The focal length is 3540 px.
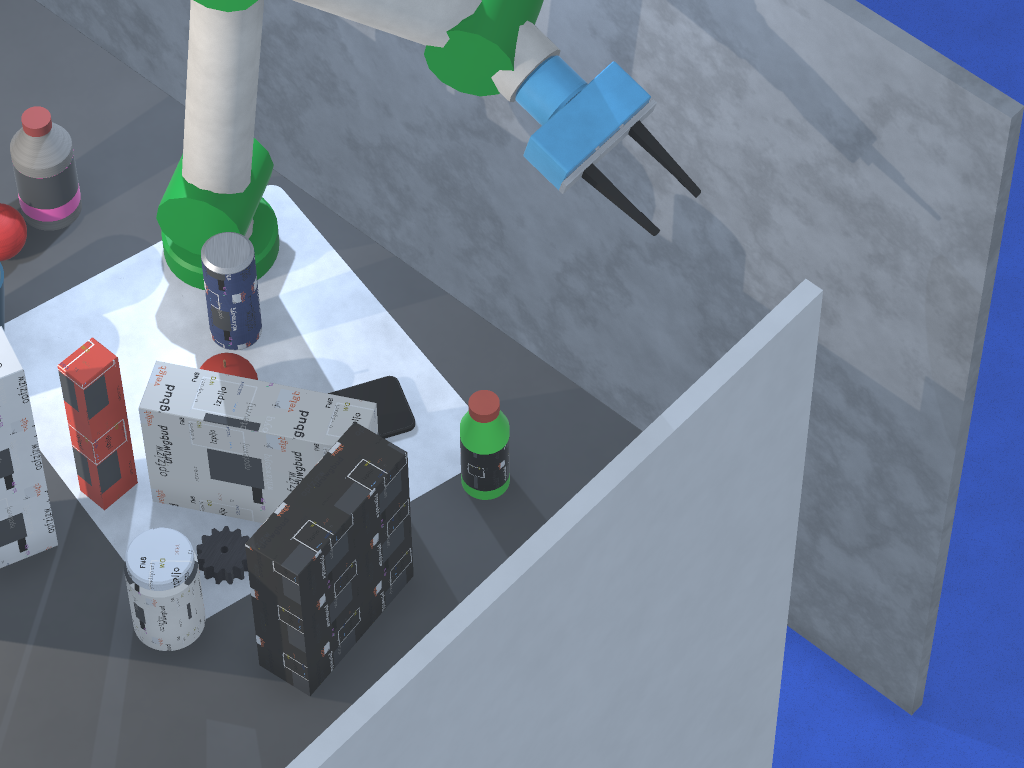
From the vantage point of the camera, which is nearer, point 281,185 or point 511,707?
point 511,707

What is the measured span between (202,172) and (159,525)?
355 mm

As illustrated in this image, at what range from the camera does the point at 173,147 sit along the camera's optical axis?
3.758 m

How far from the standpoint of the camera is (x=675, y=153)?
12.262 ft

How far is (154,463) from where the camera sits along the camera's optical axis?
3.432 metres

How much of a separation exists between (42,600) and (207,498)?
188 mm

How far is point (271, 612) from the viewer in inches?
128.99

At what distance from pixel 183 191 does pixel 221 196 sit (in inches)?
1.51

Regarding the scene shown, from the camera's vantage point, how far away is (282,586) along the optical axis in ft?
10.573

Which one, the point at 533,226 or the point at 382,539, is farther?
the point at 533,226

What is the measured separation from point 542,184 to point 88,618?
84.6 cm

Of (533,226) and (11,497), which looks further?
(533,226)

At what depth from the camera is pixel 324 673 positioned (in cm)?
335.9

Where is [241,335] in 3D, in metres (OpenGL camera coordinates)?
(-0.273, 0.049, -3.575)

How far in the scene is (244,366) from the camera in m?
3.521

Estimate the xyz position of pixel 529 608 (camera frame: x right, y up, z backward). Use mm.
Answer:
(15, -193, -3037)

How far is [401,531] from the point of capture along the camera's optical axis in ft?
10.995
